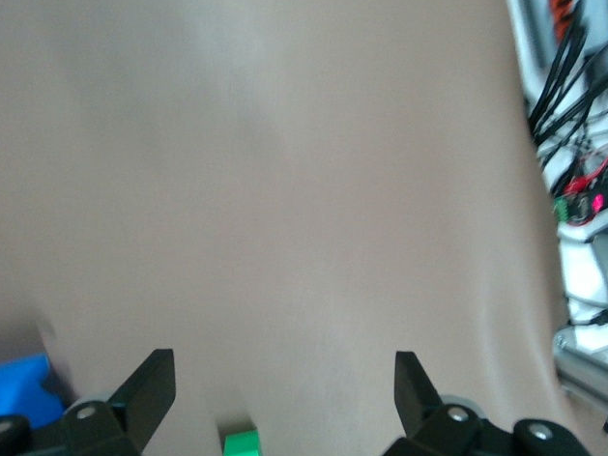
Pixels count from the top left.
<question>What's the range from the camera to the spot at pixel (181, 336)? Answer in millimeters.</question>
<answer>393 mm</answer>
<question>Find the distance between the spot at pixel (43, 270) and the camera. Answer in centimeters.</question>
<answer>36.7 cm</answer>
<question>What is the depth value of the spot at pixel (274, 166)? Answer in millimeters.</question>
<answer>385 mm</answer>
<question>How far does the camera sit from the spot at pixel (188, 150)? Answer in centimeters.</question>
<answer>37.1 cm</answer>
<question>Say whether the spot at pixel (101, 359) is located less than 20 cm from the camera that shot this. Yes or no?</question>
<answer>no</answer>
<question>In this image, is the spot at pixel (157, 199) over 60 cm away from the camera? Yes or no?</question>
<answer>no</answer>
